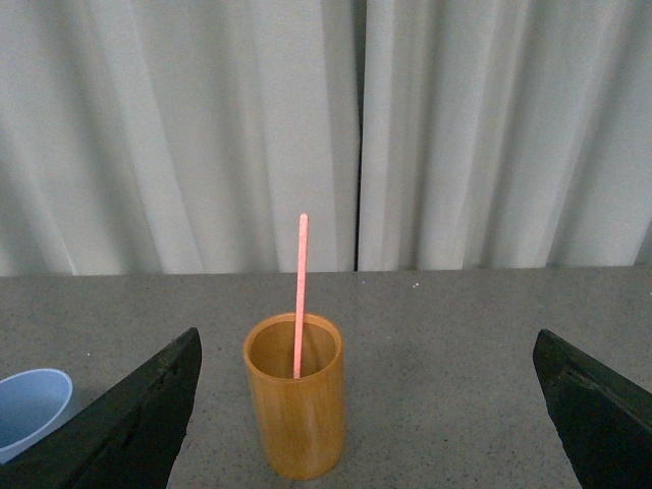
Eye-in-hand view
The blue cup is located 382 mm from the end effector's fingertips.
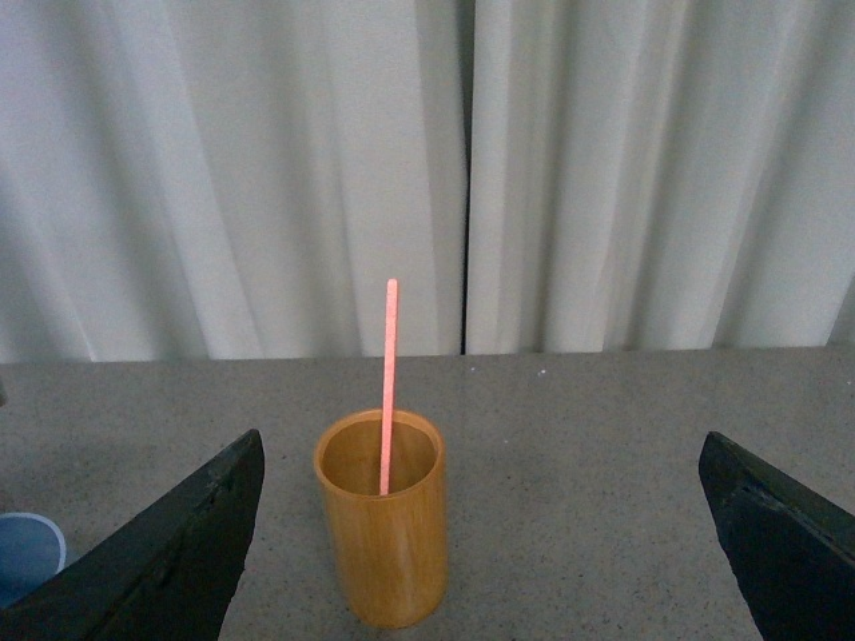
The blue cup is located 381 mm from the end effector's fingertips.
